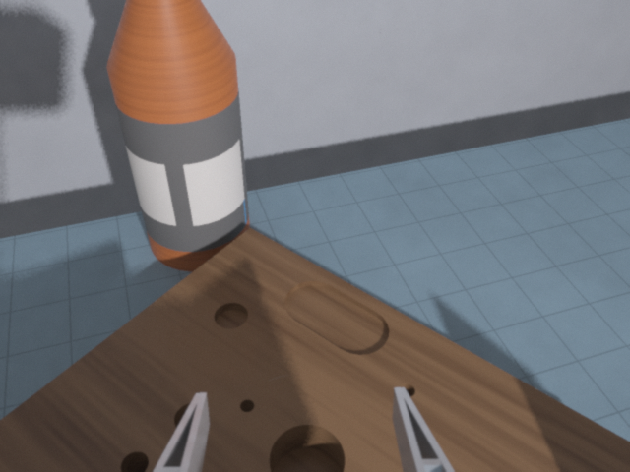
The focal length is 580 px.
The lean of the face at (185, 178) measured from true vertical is 0°.
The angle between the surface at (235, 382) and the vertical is 90°.
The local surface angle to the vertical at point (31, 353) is 90°.
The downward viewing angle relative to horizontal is 43°.
